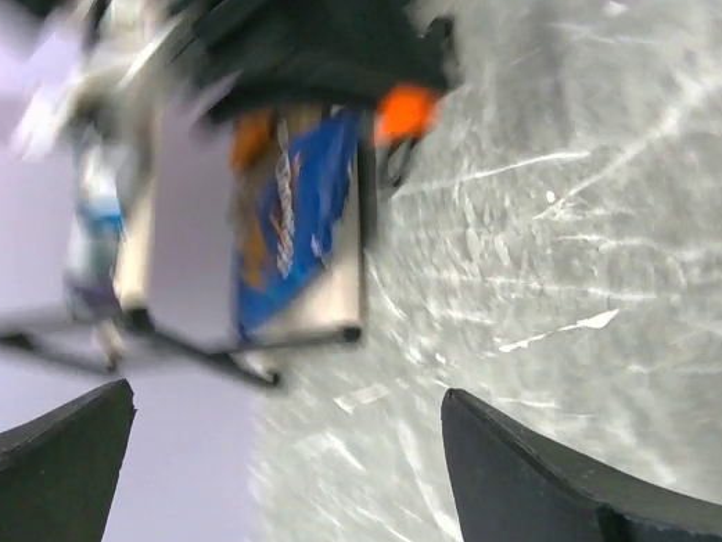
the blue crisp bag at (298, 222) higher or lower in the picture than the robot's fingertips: Higher.
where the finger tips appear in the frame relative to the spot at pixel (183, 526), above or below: Above.
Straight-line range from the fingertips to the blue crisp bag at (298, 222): 42.3 centimetres.
